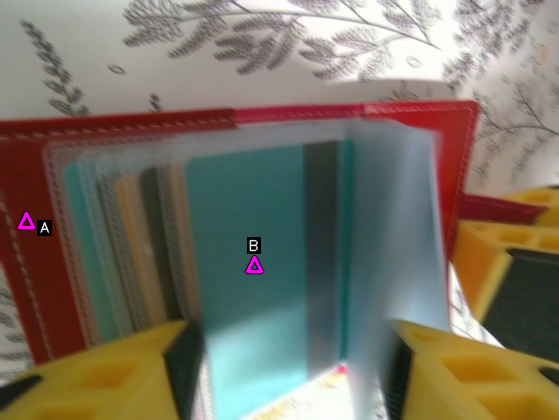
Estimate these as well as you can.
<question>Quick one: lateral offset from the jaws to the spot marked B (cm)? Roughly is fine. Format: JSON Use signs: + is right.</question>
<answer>{"right_cm": -1}</answer>
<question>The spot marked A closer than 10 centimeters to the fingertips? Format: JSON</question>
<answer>{"value": true}</answer>
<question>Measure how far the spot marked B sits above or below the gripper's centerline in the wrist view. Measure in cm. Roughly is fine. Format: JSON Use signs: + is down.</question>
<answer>{"down_cm": -2}</answer>
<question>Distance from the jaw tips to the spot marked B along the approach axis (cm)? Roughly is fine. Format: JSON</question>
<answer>{"value_cm": 1}</answer>
